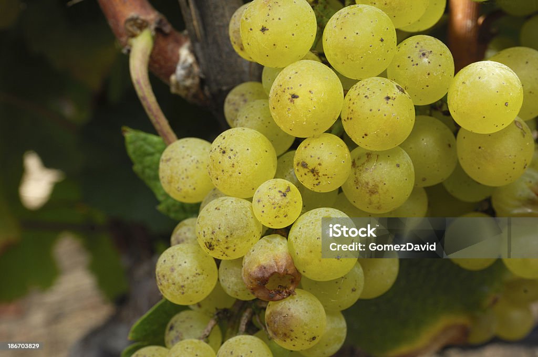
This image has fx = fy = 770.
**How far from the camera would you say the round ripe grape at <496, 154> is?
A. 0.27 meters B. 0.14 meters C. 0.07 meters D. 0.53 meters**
B. 0.14 meters

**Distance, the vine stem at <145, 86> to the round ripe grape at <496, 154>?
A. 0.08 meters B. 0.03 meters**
A. 0.08 meters

